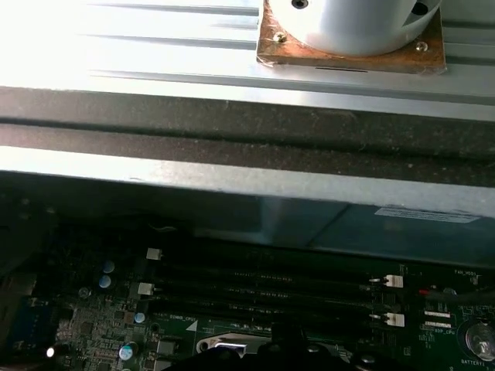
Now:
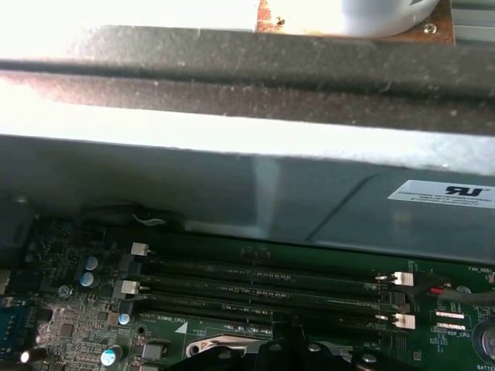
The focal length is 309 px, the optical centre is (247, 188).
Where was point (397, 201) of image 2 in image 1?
[383, 216]
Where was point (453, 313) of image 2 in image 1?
[440, 312]
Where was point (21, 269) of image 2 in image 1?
[45, 272]
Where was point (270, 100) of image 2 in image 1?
[279, 155]
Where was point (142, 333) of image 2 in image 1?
[156, 331]
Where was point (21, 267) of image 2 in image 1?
[44, 270]
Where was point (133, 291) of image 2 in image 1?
[149, 292]
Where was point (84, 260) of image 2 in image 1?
[102, 263]
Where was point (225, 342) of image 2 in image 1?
[231, 338]
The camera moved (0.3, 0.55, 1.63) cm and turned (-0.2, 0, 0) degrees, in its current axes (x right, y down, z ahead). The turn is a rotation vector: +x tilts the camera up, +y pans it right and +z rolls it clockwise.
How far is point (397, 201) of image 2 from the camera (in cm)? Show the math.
Same point in image 1: (383, 216)
Lens distortion: small
With the camera's turn undone = (383, 216) rotated by (0.2, 0, 0) degrees = (383, 215)
Parallax in x = 383 - 397 = -14 px
Pixels from centre = 383 - 247 = 136 px
Depth = (focal length × move right - pixels from centre × move ahead) / parallax = (309 × 0.3 - 136 × 1.63) / (-14) = (92.7 - 221.68) / (-14) = -128.98 / (-14) = 9.2 cm
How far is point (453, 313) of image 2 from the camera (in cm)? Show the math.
Same point in image 1: (440, 312)
Lens distortion: small
With the camera's turn undone = (440, 312) rotated by (0.2, 0, 0) degrees = (440, 311)
Parallax in x = 440 - 453 = -13 px
Pixels from centre = 440 - 247 = 193 px
Depth = (focal length × move right - pixels from centre × move ahead) / parallax = (309 × 0.3 - 193 × 1.63) / (-13) = (92.7 - 314.59) / (-13) = -221.89 / (-13) = 17.1 cm
